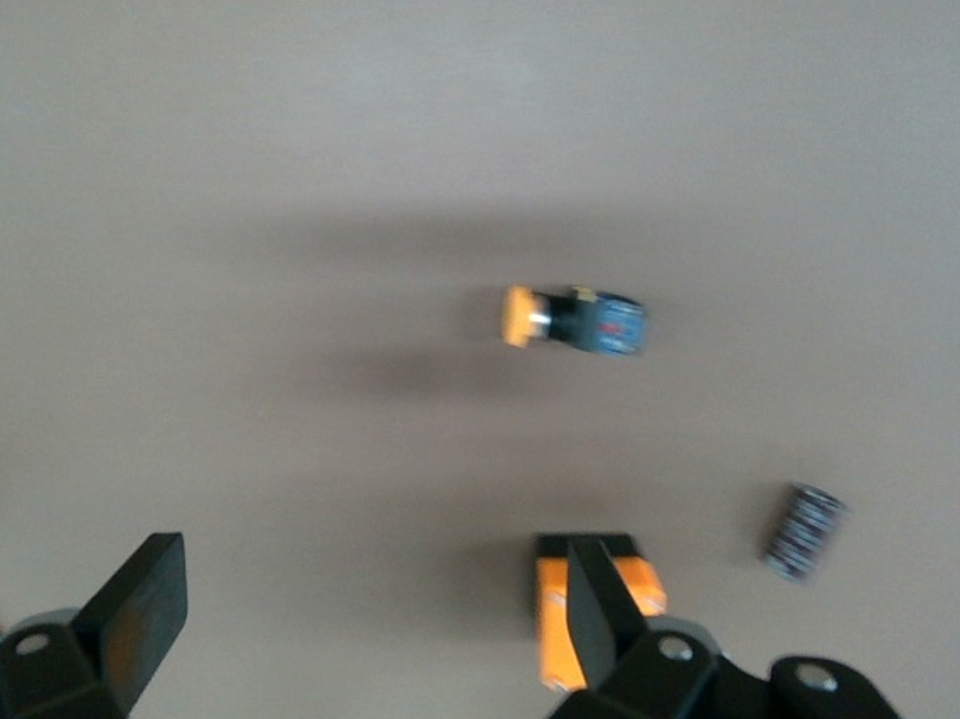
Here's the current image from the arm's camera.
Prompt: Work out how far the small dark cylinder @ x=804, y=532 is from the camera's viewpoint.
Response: 45.0 cm

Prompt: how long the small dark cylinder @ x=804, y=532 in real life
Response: 6.7 cm

